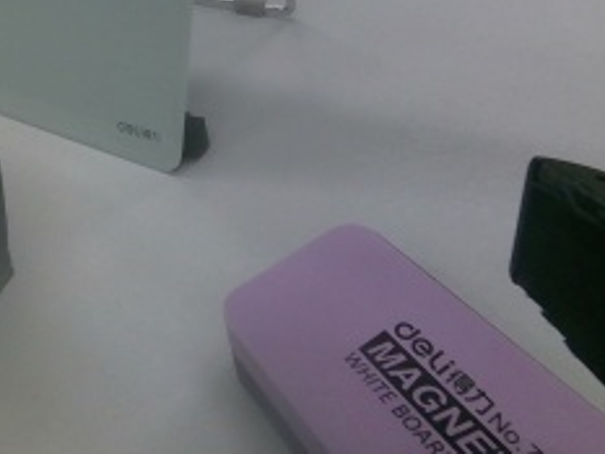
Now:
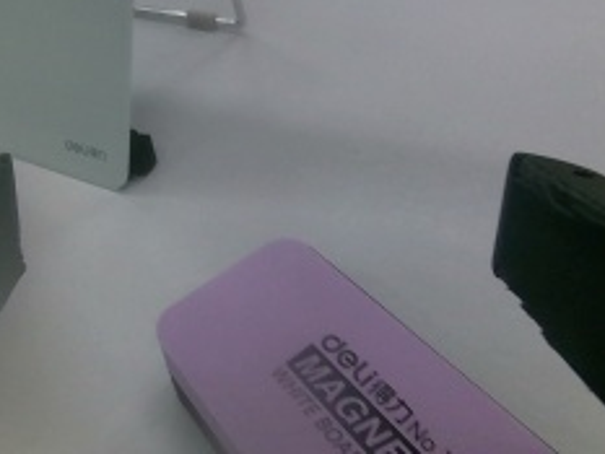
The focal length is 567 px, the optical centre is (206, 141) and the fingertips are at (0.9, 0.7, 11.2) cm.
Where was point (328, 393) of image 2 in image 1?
[404, 380]
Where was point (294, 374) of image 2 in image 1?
[368, 360]
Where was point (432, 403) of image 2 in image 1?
[514, 395]
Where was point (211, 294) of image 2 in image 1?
[278, 277]
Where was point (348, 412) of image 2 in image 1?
[426, 401]
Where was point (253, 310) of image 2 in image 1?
[321, 294]
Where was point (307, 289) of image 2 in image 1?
[377, 275]
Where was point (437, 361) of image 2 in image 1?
[517, 353]
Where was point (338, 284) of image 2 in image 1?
[409, 271]
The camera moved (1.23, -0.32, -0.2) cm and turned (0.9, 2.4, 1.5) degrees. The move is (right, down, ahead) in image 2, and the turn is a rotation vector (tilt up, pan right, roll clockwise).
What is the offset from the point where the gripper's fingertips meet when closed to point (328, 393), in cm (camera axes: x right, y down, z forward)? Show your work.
Same point in image 1: (404, 380)
Lens distortion: small
Without the rotation = (404, 380) rotated by (-0.9, -2.4, -1.5) degrees = (385, 382)
Disparity in x = 385 − 328 = 57 px
Pixels from centre = 385 − 206 = 179 px
Depth = (focal length × move right − pixels from centre × move ahead) / disparity = (567 × 1.23 − 179 × (-0.2)) / 57 = (697.41 − (-35.8)) / 57 = 733.21 / 57 = 12.9 cm
Right of the camera = (x − centre x) × depth / focal length = (328 − 206) × 12.9 / 567 = 2.8 cm
Down from the camera = (y − centre y) × depth / focal length = (393 − 141) × 12.9 / 567 = 5.7 cm
From the fingertips = (right, down, depth) − fingertips = (2.8, 5.7, 12.9) − (0.9, 0.7, 11.2) = (1.9, 5.0, 1.7) cm
Is that point where the fingertips would close? no
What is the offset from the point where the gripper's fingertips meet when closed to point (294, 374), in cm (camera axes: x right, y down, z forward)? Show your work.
Same point in image 1: (368, 360)
Lens distortion: small
Without the rotation = (368, 360) rotated by (-0.9, -2.4, -1.5) degrees = (349, 364)
Disparity in x = 349 − 294 = 55 px
Pixels from centre = 349 − 206 = 143 px
Depth = (focal length × move right − pixels from centre × move ahead) / disparity = (567 × 1.23 − 143 × (-0.2)) / 55 = (697.41 − (-28.6)) / 55 = 726.01 / 55 = 13.2 cm
Right of the camera = (x − centre x) × depth / focal length = (294 − 206) × 13.2 / 567 = 2.0 cm
Down from the camera = (y − centre y) × depth / focal length = (374 − 141) × 13.2 / 567 = 5.4 cm
From the fingertips = (right, down, depth) − fingertips = (2.0, 5.4, 13.2) − (0.9, 0.7, 11.2) = (1.1, 4.7, 2.0) cm
Is that point where the fingertips would close? no
